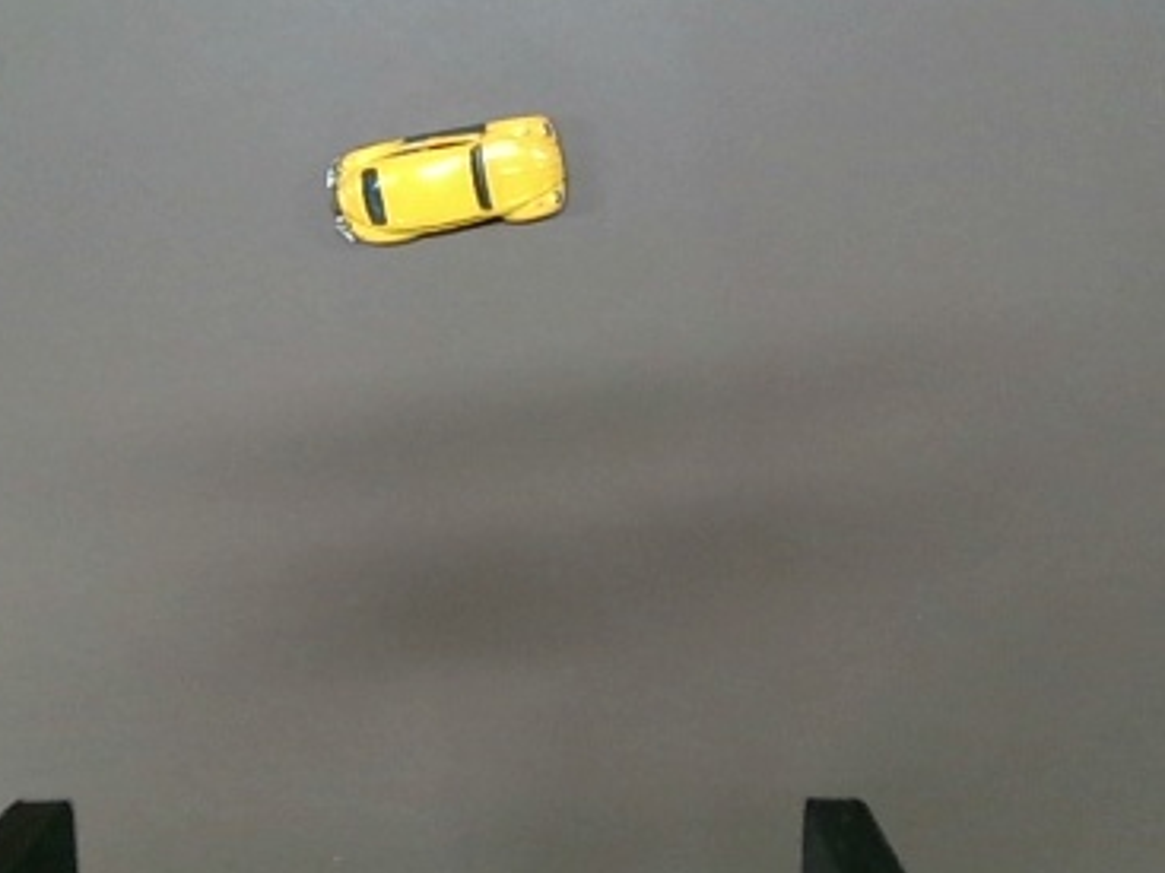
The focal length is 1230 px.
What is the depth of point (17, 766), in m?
0.65
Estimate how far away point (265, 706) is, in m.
0.64
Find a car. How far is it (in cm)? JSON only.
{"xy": [487, 173], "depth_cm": 55.5}
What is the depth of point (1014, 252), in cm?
58.9
